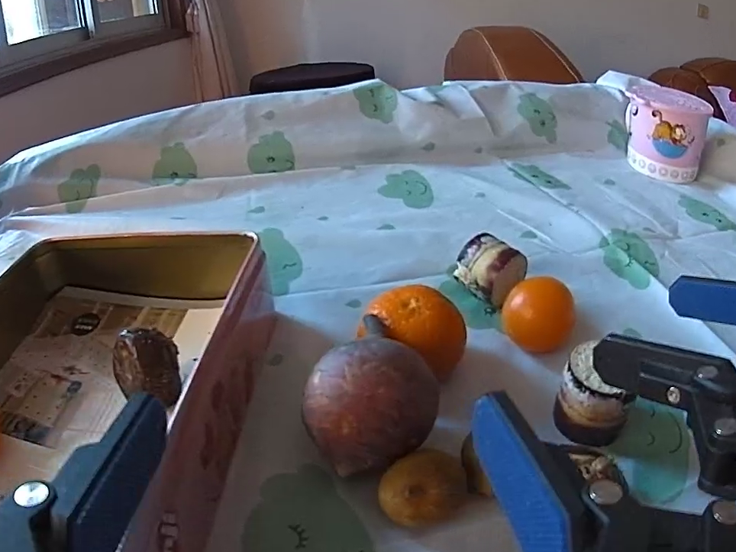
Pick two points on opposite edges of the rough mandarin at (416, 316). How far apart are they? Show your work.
True span ~ 4.3 cm
Edge pixels: (385, 291), (463, 354)
Apparent span = sqrt((463 - 385)**2 + (354 - 291)**2) = 100 px
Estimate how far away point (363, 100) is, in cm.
44.8
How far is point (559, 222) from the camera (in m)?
0.305
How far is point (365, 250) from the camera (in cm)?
29.2
